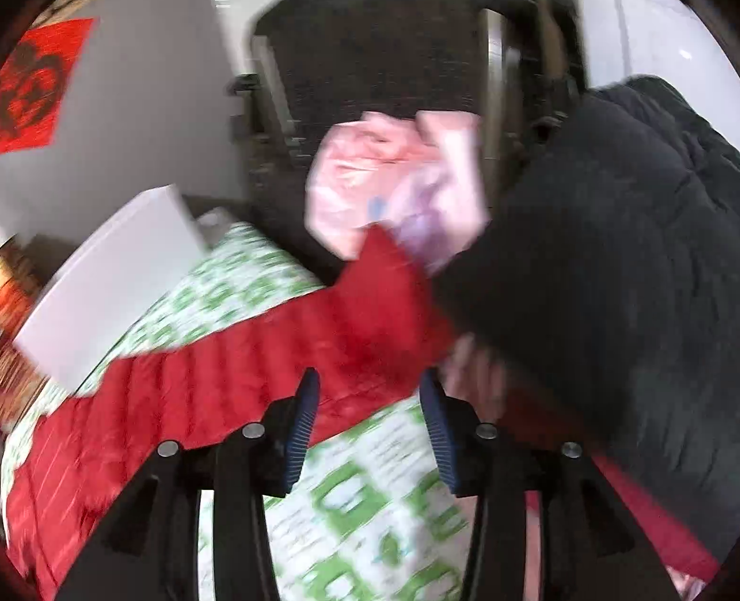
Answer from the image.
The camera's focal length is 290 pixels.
How far into the scene is pixel [304, 179], counting from the camera?
(A) 2688 mm
(B) 787 mm
(C) 426 mm
(D) 1454 mm
Answer: C
depth from camera for pixel [336, 198]
(A) 320 mm
(B) 206 mm
Answer: A
How much deeper does pixel [148, 351] sit in the image than pixel [412, 357]?
(A) 62 mm
(B) 44 mm
(C) 125 mm
(D) 88 mm
Answer: D
camera to pixel [549, 468] distance pls
(A) 120 mm
(B) 60 mm
Answer: B
need distance pixel [412, 357] to pixel [350, 546]
(A) 141 mm
(B) 86 mm
Answer: A
